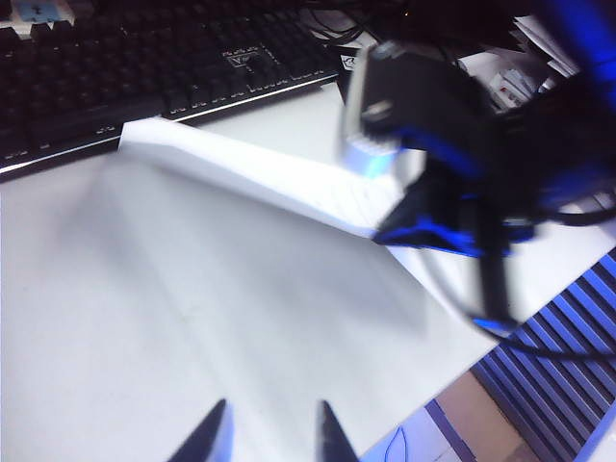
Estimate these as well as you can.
Give the distance from the end effector fingertips to the keyboard at (199, 62). [cm] Round it. Format: JSON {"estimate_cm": 42}
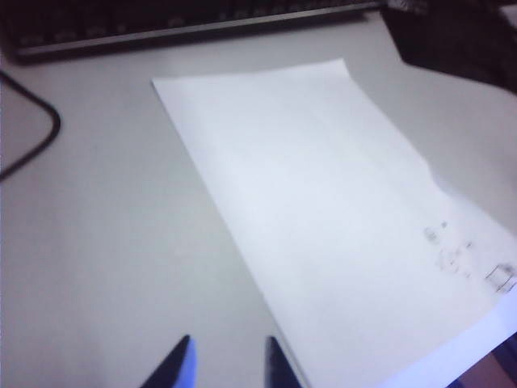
Give the distance from the end effector fingertips to the paper at (370, 260). [cm] Round it. Format: JSON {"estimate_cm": 18}
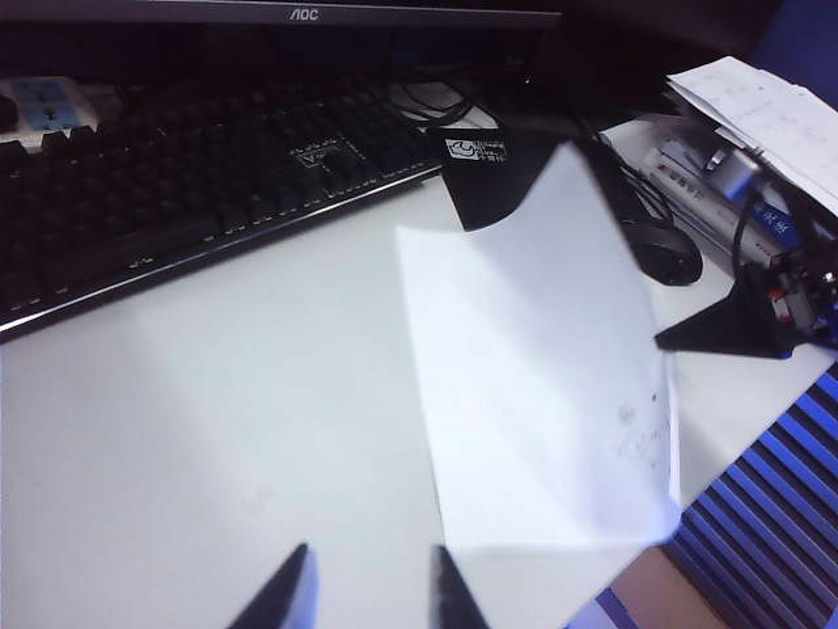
Give the distance from the end effector fingertips to the paper at (542, 370). [cm] Round it. Format: JSON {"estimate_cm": 38}
